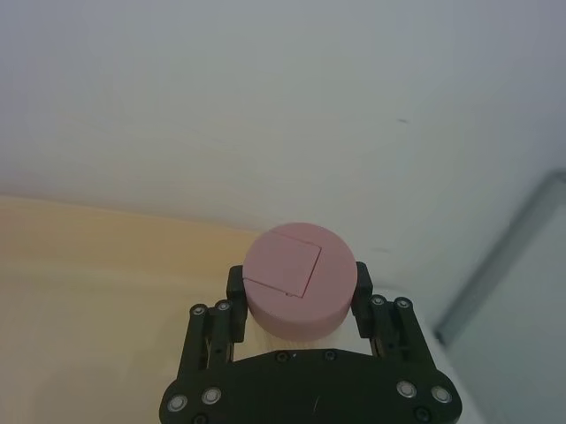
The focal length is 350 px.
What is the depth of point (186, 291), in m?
0.36
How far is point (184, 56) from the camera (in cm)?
29.5
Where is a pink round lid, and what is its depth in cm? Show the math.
Pixel: (299, 267)
Edge pixels: (300, 223), (300, 340)
Span in pixels = 340 − 223 = 117 px
True span ≈ 5.3 cm
Distance from the camera = focal length × true span / span in pixels = 350 × 5.3 / 117 = 15.9 cm
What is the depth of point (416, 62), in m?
0.33
